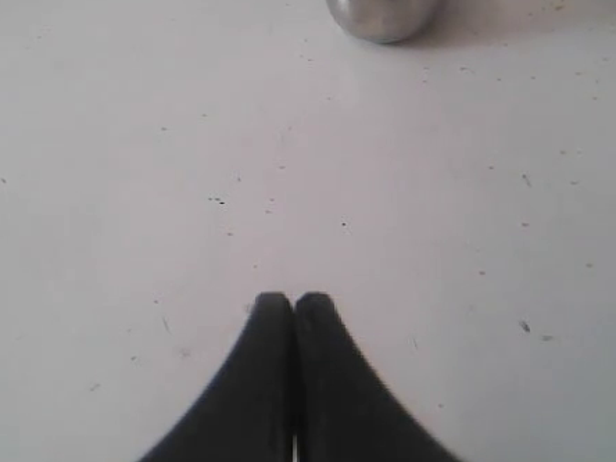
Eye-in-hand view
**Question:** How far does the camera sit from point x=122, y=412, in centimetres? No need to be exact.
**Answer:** Around 28 cm

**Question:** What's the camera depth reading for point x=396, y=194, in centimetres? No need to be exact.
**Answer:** Around 35 cm

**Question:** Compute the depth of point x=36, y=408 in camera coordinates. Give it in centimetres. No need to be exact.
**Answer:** Around 29 cm

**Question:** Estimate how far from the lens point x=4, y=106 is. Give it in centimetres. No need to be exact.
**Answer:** Around 45 cm

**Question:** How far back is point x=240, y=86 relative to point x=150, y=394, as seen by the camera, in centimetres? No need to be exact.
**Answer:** Around 15 cm

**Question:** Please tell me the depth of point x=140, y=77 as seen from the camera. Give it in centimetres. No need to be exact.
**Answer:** Around 46 cm

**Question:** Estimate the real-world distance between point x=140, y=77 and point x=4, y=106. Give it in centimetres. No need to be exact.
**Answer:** Around 9 cm

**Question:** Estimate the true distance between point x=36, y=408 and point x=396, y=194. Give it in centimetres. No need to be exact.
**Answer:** Around 19 cm

